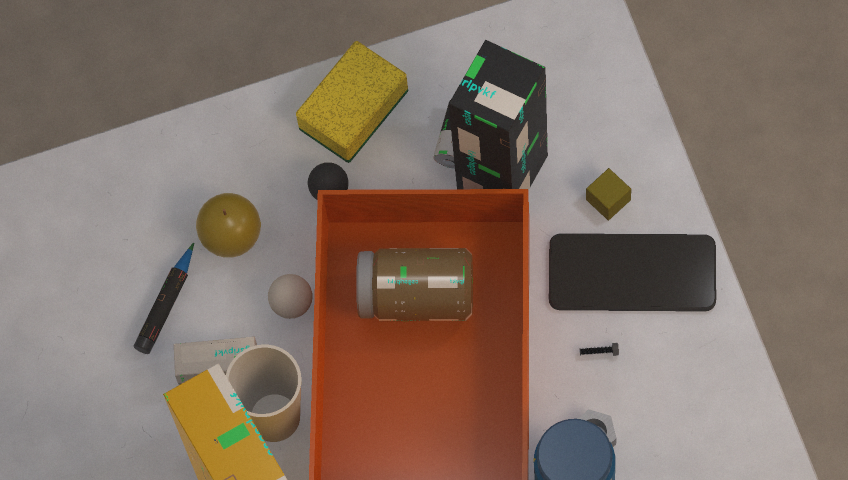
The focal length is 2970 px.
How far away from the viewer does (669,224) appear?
113.24 inches

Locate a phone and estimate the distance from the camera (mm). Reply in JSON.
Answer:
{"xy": [632, 272], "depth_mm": 2851}

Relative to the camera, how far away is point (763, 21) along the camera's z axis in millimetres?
3628

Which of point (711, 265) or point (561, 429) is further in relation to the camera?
point (711, 265)

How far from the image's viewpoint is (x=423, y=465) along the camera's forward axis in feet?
9.172

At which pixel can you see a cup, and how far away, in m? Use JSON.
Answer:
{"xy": [268, 389], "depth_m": 2.817}

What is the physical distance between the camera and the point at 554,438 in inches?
105.26

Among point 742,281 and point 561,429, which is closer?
point 561,429

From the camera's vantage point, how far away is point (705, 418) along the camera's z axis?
2.802 metres

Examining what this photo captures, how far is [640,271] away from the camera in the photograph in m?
2.851

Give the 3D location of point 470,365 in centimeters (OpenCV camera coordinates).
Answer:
(4.4, 12.0, 283.0)

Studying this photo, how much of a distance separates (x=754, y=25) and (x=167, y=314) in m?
1.062

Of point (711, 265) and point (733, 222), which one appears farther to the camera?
point (733, 222)

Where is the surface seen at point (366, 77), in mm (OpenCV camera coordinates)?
(-56, -159, 2907)

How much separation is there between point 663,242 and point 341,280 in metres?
0.313

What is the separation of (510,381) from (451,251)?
13.6 cm

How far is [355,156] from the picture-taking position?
114.91 inches

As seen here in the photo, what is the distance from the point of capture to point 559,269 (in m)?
2.856

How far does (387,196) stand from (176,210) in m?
0.223
